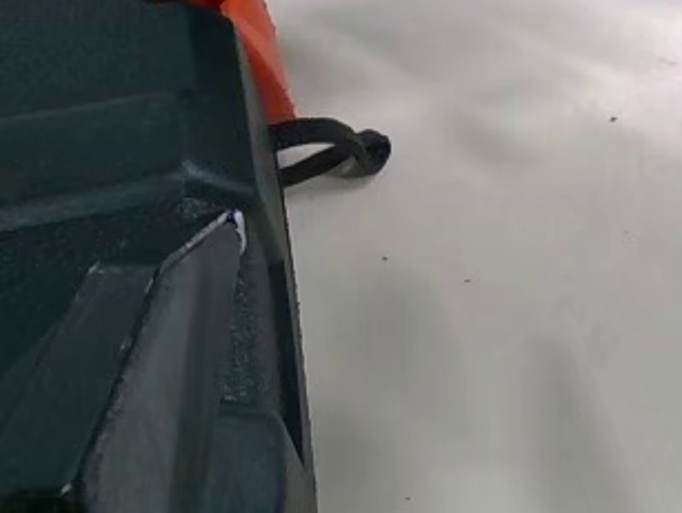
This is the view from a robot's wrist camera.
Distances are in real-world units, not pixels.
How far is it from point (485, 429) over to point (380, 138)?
0.069 m
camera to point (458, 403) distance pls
0.155 m
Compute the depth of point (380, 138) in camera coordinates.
0.189 m
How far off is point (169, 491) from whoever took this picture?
0.078 m
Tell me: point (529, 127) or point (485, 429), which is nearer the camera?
point (485, 429)
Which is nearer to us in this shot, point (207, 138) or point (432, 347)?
point (207, 138)
